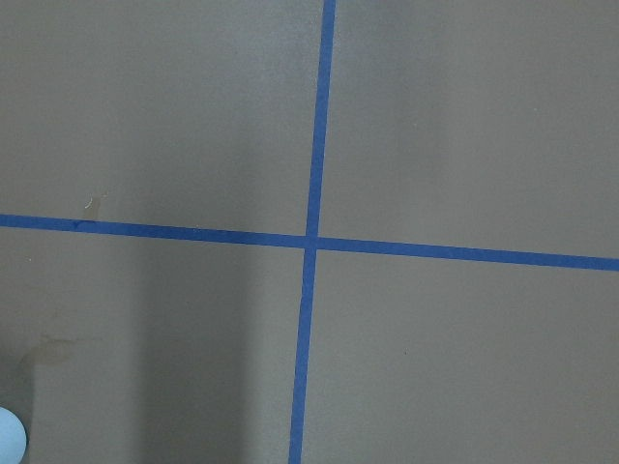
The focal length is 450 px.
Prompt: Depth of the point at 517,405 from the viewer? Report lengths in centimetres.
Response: Approx. 36.4 centimetres.

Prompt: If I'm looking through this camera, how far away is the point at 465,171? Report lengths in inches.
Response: Approx. 14.5 inches.

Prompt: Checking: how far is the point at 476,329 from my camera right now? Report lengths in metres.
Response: Approx. 0.365 metres.

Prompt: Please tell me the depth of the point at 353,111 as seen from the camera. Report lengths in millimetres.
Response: Approx. 368 millimetres.

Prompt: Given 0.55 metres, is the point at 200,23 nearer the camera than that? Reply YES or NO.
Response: YES.

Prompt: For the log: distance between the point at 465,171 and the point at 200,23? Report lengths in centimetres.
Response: Approx. 25.1 centimetres.

